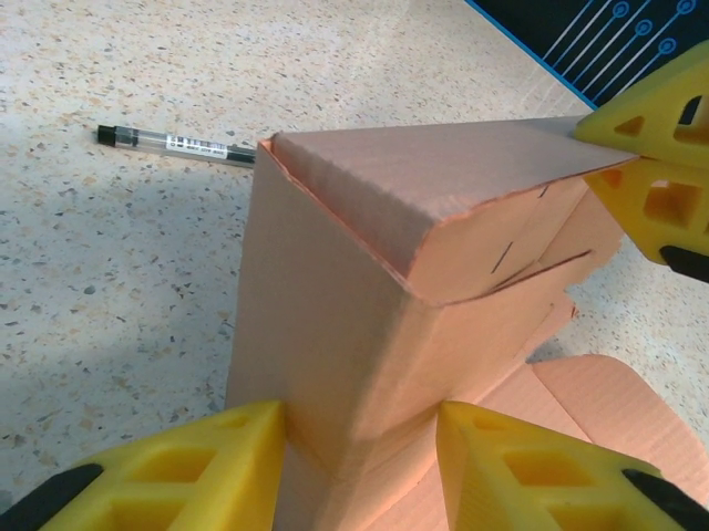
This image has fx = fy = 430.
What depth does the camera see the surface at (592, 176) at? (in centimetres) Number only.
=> 11.1
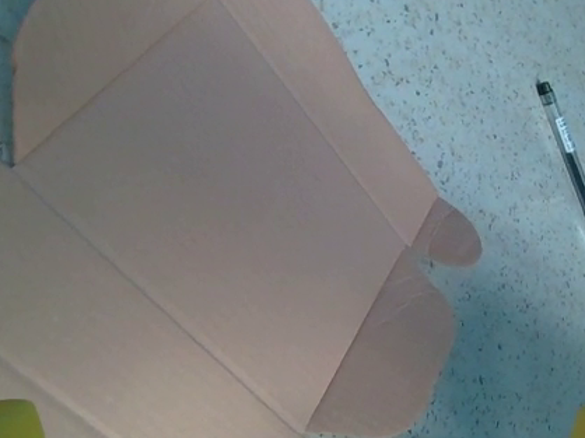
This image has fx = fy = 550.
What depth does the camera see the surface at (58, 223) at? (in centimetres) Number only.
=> 16.2
